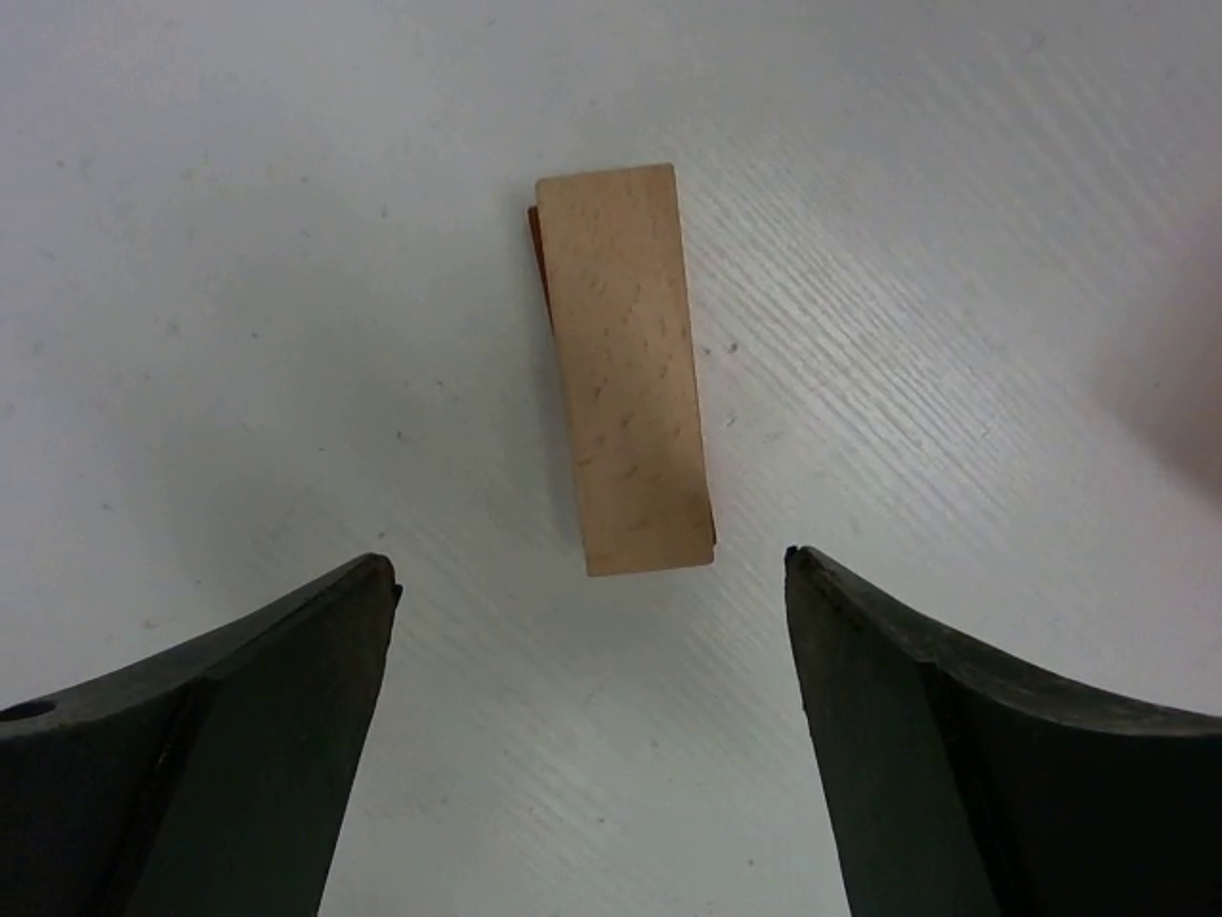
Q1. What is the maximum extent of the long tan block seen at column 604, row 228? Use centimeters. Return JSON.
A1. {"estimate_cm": 8.7}

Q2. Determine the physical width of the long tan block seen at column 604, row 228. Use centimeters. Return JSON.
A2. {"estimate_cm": 2.9}

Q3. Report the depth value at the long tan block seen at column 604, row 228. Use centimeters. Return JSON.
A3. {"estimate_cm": 16.1}

